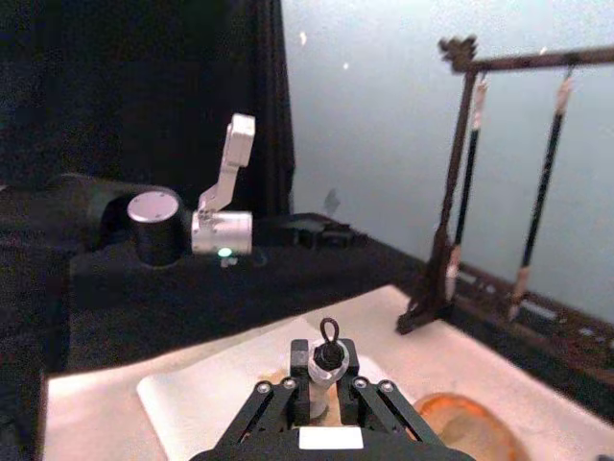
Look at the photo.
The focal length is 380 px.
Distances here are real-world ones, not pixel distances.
What's the as-the-crow-flies distance from pixel [480, 314] to pixel [606, 237]?
19.7 cm.
What's the camera depth reading for pixel [507, 274]?
60.8 cm.
What is the Euclidean distance between pixel [268, 250] and pixel [153, 272]?
22.7 cm.
Distance, pixel [507, 274] to pixel [488, 365]?
20.1 cm.
Tell me the distance from the camera to pixel [153, 272].
70.0 cm.
Please report the distance between the lens and pixel [480, 314].
46.8 cm.
